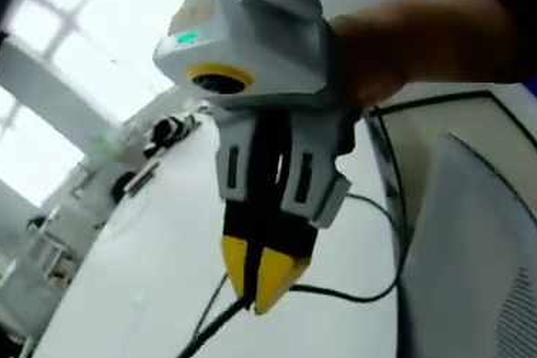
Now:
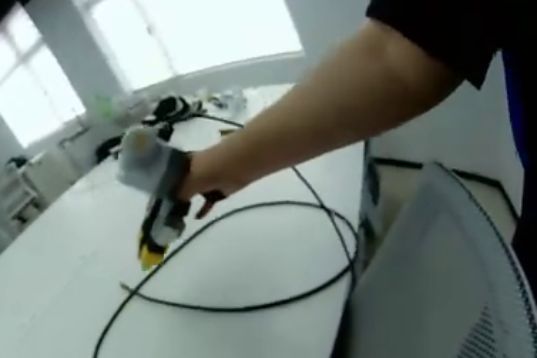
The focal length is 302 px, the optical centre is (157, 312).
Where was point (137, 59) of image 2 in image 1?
[114, 91]
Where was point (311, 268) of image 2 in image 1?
[357, 260]
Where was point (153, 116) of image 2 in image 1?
[152, 143]
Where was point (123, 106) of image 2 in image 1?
[119, 141]
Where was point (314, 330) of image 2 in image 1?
[376, 321]
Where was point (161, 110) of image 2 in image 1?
[158, 136]
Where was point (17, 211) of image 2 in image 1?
[52, 268]
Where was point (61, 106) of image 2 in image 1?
[60, 157]
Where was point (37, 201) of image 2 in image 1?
[68, 254]
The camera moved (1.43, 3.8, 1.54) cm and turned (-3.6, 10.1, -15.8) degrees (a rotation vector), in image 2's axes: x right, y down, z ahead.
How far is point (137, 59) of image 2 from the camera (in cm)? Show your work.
Same point in image 1: (114, 91)
Lens distortion: too large to triangulate
Depth ≈ 187.4 cm
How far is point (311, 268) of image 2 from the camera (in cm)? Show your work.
Same point in image 1: (357, 260)
Lens distortion: too large to triangulate
Depth ≈ 41.9 cm
